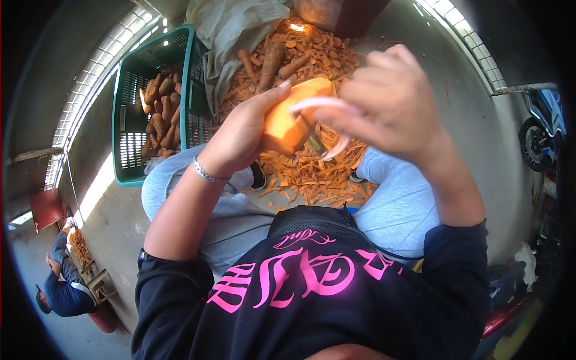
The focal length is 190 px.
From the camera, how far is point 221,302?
167mm

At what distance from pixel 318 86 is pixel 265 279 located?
0.23m

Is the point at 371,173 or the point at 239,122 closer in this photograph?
the point at 239,122

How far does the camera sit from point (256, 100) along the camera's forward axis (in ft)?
0.55

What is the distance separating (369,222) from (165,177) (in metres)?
0.41

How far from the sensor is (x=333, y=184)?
71.4 centimetres

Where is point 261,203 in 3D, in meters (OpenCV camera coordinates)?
(-0.116, 0.095, 0.755)

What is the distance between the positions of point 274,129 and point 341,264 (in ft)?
0.58

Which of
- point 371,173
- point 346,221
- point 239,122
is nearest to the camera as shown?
point 239,122

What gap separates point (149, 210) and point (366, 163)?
612 millimetres

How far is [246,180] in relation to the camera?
553 mm

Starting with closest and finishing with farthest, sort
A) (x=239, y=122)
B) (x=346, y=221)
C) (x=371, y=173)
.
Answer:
(x=239, y=122)
(x=346, y=221)
(x=371, y=173)

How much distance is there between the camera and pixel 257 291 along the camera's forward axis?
0.563 feet

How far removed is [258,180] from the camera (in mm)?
677

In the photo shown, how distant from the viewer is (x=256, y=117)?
0.546ft

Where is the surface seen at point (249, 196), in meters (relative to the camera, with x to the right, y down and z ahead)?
(-0.159, 0.065, 0.737)

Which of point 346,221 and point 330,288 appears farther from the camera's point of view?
point 346,221

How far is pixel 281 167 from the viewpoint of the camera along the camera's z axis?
684mm

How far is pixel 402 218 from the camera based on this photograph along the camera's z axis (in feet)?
1.00

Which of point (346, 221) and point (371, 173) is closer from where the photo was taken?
point (346, 221)

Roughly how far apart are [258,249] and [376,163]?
1.414 ft

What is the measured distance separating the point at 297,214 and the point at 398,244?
0.702 feet

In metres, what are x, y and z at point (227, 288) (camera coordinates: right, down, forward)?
(-0.076, 0.132, 0.190)
